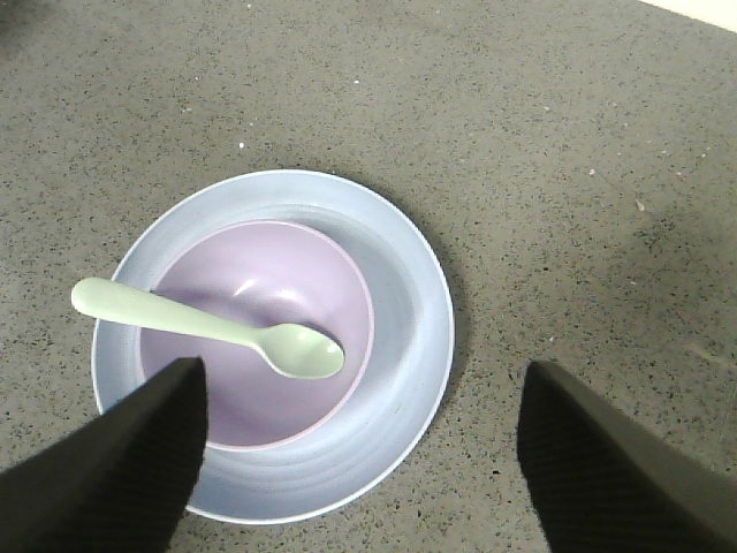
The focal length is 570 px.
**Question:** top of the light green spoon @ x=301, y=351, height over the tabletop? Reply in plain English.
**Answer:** It reaches 85 mm.

